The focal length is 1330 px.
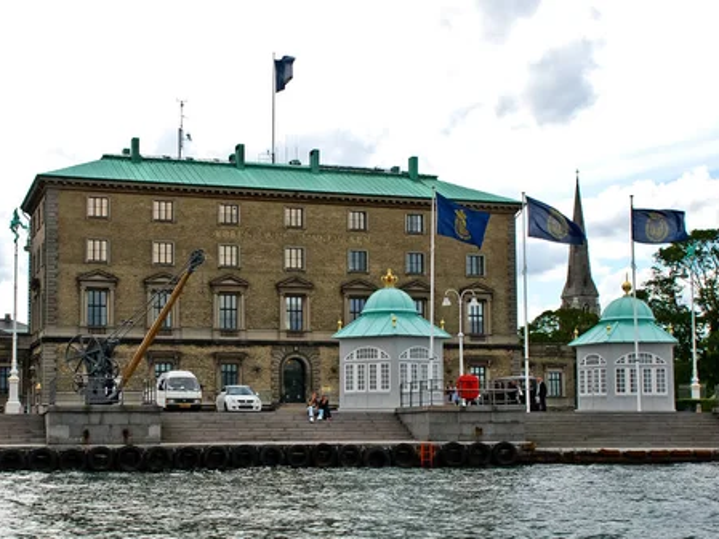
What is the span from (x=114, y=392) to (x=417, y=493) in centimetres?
2028

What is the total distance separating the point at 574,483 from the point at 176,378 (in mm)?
30890

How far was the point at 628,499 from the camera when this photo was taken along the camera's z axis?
126ft

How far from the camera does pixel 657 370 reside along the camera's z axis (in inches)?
2704

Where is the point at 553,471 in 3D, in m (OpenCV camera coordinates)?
(7.04, 7.33, 48.46)

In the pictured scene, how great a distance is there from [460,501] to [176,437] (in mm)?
19408

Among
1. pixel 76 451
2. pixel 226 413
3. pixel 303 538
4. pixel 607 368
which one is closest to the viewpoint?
pixel 303 538

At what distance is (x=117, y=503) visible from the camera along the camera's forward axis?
36779 millimetres

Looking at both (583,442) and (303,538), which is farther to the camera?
(583,442)

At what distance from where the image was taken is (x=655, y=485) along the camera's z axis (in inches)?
1683

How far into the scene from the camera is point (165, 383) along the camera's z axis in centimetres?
6897

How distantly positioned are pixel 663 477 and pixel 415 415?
13.6m

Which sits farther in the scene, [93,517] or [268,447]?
[268,447]

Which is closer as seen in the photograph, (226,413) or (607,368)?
(226,413)

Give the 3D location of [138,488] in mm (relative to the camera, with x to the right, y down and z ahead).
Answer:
(-6895, 6848, 41213)

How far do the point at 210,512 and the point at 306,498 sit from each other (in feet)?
14.3

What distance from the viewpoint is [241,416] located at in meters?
57.4

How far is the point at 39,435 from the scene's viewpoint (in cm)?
5390

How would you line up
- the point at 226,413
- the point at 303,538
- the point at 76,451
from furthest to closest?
1. the point at 226,413
2. the point at 76,451
3. the point at 303,538

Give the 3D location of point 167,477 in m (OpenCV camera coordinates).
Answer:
(-6.62, 7.18, 45.54)

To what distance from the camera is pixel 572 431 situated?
57.6 metres

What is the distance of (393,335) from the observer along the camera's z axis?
65394mm

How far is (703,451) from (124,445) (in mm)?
22742
